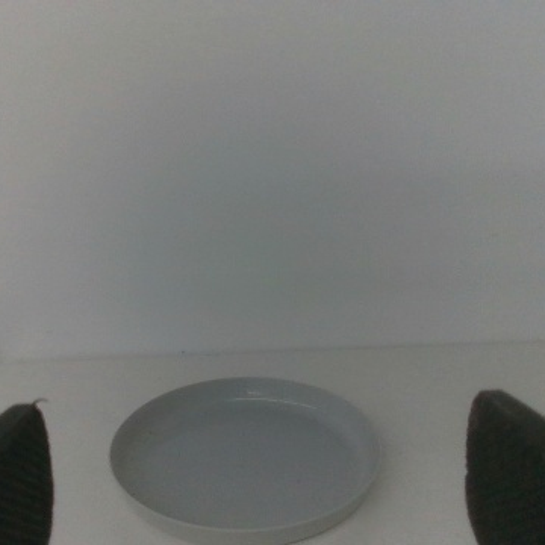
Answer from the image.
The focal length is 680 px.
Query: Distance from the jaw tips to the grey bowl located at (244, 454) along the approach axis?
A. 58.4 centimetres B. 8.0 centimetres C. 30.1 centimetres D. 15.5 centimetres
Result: C.
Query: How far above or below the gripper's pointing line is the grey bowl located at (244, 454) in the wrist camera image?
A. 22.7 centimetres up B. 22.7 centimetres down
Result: B.
